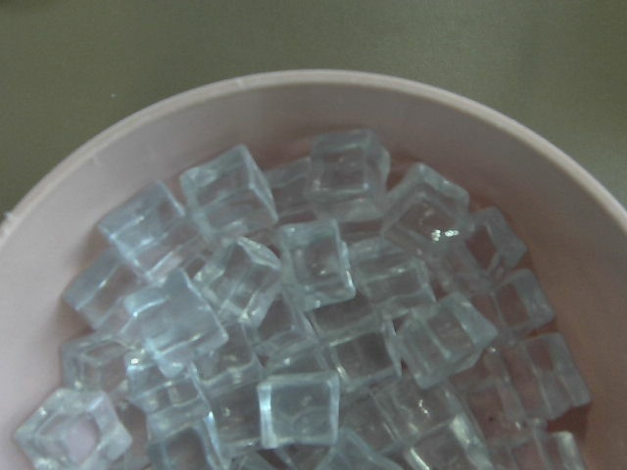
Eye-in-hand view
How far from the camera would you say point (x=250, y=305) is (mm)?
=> approx. 162 mm
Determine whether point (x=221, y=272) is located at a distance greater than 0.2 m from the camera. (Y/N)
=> N
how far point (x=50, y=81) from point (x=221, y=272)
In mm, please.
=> approx. 151 mm
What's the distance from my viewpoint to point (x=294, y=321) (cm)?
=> approx. 16.5 cm
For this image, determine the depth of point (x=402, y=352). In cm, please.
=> approx. 16.4 cm
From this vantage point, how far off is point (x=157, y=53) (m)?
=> approx. 0.227 m
